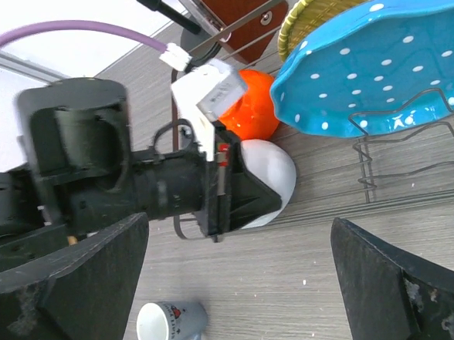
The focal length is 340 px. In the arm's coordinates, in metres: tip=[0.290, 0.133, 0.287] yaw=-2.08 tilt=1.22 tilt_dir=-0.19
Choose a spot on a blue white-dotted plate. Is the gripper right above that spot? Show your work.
Blue white-dotted plate: at (399, 48)
Going straight down, the gripper lands at: (405, 245)
Offset right in the picture ≈ 0.045 m
Offset up in the picture ≈ 0.143 m
Picture right, in the arm's axes = (cos(yaw), sin(yaw)) = (cos(-2.08), sin(-2.08)) = (-0.487, -0.873)
Picture up, in the arm's axes = (-sin(yaw), cos(yaw)) = (0.873, -0.487)
Move = offset right * picture right + offset up * picture up = 0.045 * (-0.487, -0.873) + 0.143 * (0.873, -0.487) = (0.103, -0.109) m
Target = tip + move = (0.290, 0.133) + (0.103, -0.109) = (0.393, 0.024) m
Length of the move = sqrt(0.103^2 + (-0.109)^2) = 0.150 m
Lined up (within 0.02 m)? 0.150 >= 0.02, so no
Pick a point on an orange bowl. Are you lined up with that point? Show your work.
Orange bowl: at (249, 119)
Going straight down, the gripper lands at: (405, 245)
Offset right in the picture ≈ -0.155 m
Offset up in the picture ≈ 0.161 m
Picture right, in the arm's axes = (cos(yaw), sin(yaw)) = (cos(-2.08), sin(-2.08)) = (-0.487, -0.873)
Picture up, in the arm's axes = (-sin(yaw), cos(yaw)) = (0.873, -0.487)
Move = offset right * picture right + offset up * picture up = -0.155 * (-0.487, -0.873) + 0.161 * (0.873, -0.487) = (0.216, 0.057) m
Target = tip + move = (0.290, 0.133) + (0.216, 0.057) = (0.506, 0.190) m
Length of the move = sqrt(0.216^2 + 0.057^2) = 0.223 m
Lined up (within 0.02 m)? 0.223 >= 0.02, so no
